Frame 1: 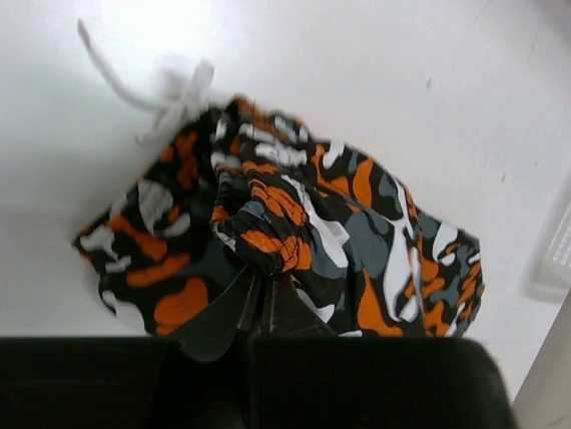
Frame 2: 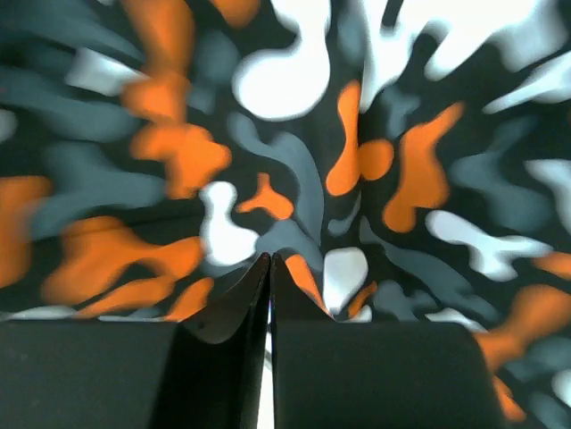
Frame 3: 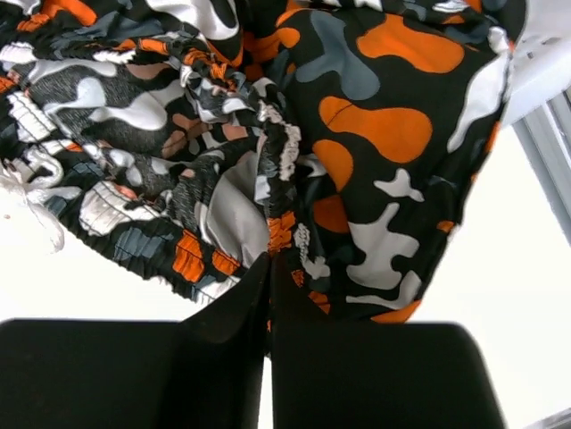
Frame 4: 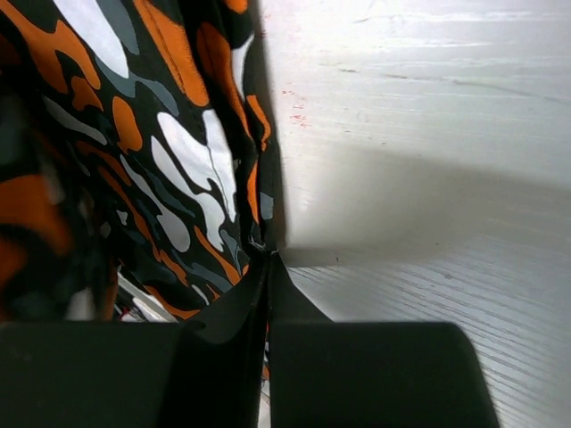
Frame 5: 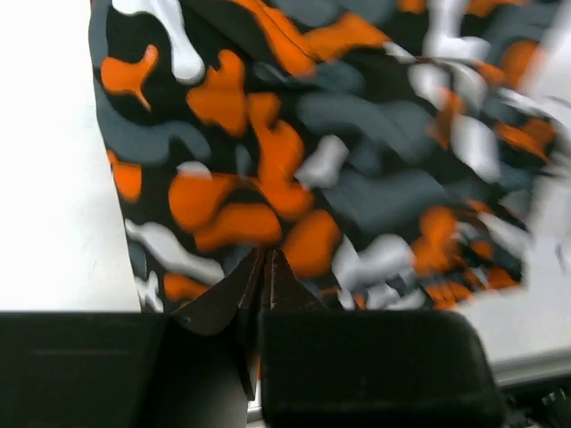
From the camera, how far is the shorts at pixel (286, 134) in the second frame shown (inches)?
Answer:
Around 6.5 inches.
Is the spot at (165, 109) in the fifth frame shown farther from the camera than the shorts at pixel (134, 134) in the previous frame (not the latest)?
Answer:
Yep.
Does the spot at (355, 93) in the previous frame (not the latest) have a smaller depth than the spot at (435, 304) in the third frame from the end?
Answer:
Yep.
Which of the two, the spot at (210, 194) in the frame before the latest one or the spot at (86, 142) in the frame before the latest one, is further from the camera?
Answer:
The spot at (86, 142) in the frame before the latest one.
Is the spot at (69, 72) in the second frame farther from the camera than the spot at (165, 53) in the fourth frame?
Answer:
Yep.
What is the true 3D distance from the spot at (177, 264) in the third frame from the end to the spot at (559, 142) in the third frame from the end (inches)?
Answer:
Around 11.7 inches.
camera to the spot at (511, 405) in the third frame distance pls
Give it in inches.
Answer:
Around 14.2 inches.
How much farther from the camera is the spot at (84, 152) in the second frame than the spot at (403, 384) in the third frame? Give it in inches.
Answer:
5.5 inches.
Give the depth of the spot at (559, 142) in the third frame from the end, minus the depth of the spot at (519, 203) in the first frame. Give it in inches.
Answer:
-11.7 inches.
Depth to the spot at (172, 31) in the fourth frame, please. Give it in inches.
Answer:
Around 3.2 inches.
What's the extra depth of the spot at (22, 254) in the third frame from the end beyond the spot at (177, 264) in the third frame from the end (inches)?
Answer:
Around 5.1 inches.
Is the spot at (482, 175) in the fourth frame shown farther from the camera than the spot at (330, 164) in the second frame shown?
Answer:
Nope.
